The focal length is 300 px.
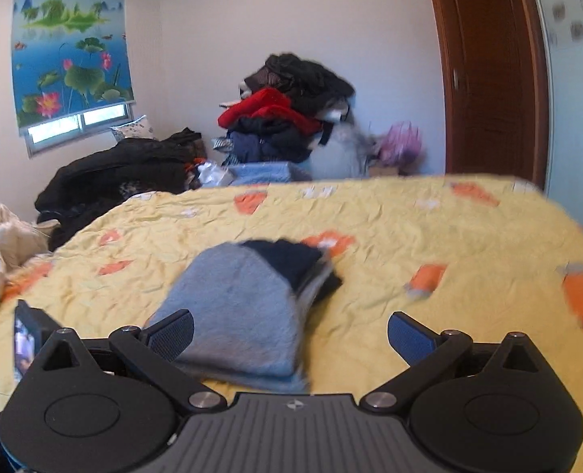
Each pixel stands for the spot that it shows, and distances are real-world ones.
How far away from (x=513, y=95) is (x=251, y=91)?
2.09 m

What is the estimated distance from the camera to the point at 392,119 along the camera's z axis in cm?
221.6

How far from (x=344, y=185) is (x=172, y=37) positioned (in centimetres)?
292.6

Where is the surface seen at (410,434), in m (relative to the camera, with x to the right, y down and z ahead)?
(0.023, 0.039, 0.047)

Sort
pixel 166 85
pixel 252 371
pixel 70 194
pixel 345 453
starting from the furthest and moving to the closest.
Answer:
pixel 166 85, pixel 70 194, pixel 252 371, pixel 345 453

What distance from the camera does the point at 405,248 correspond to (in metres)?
0.48

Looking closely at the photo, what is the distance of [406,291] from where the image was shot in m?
0.37

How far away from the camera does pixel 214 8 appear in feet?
7.29

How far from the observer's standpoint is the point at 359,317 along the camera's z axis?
0.35m

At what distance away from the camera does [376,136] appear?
230.9 centimetres

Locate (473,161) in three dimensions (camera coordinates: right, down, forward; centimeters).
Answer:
(147.9, -61.9, 206.6)

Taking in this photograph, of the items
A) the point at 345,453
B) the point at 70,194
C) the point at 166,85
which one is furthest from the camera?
the point at 166,85

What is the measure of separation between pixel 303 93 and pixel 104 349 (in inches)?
85.83

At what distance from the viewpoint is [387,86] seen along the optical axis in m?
2.11

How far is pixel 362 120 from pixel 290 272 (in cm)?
225.4

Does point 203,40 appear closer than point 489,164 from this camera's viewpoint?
No

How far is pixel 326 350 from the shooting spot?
30.7 centimetres

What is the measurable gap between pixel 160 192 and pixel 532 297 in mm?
1055

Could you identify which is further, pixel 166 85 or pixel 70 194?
pixel 166 85

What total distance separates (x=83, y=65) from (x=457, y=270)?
2.86 metres

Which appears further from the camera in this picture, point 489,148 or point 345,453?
point 489,148

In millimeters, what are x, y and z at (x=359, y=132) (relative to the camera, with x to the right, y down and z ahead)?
(481, -736, 2002)

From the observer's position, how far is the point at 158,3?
230.5 centimetres
